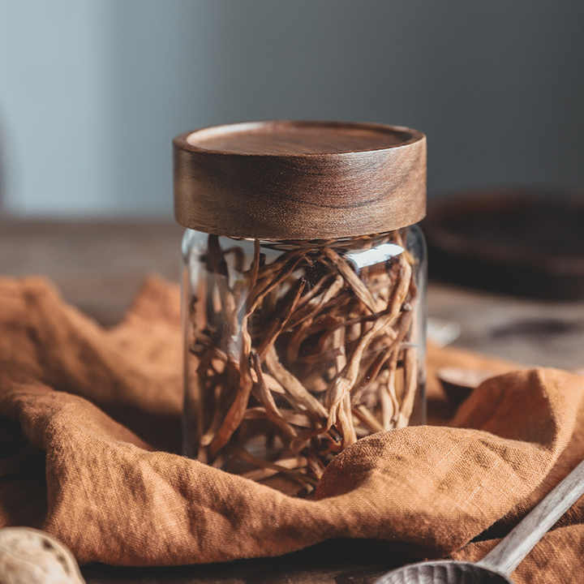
lens-to-glass storage jar @ (300,290) distance: 14 inches
depth reading for the wooden lid @ (299,179): 14 inches
Euclidean the surface at (186,492)–the wooden lid @ (299,179): 3 inches
the bundle of dried roots range from camera: 15 inches
spatial distance the bundle of dried roots @ (297,355) to the surface at (341,176): 2 inches
